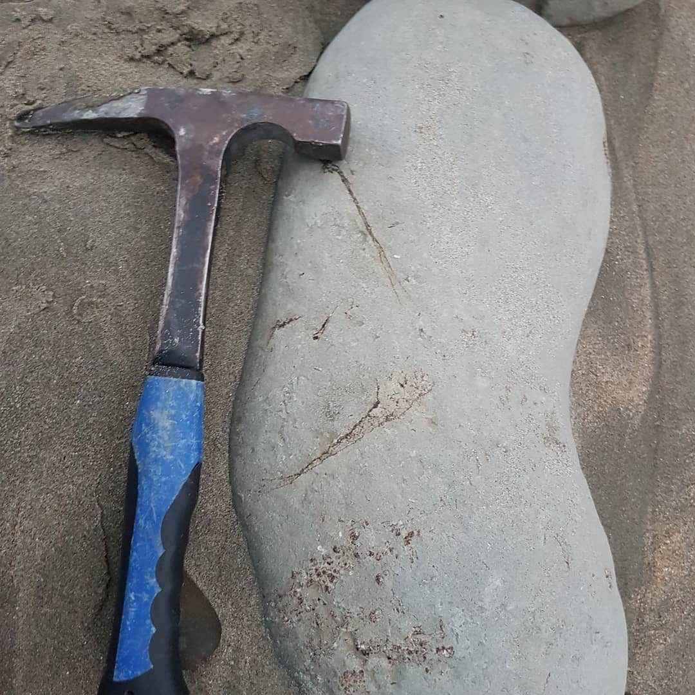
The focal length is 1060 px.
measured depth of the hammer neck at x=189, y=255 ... 56 centimetres
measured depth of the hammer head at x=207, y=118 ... 58 centimetres
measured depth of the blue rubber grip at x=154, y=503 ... 53 centimetres
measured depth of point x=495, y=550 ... 54 centimetres
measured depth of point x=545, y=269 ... 59 centimetres
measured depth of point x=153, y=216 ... 60 centimetres
